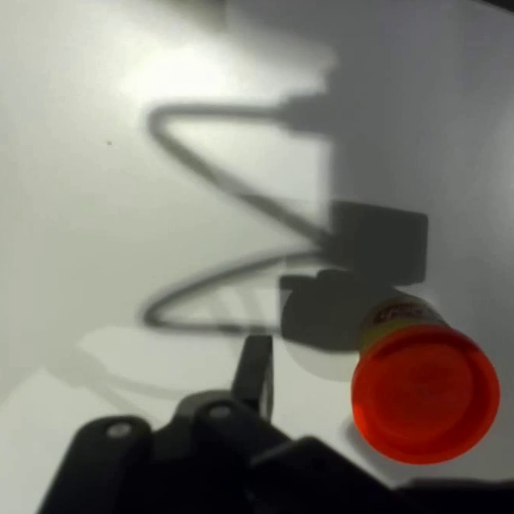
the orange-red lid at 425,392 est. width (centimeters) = 5.3
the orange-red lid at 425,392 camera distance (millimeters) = 202
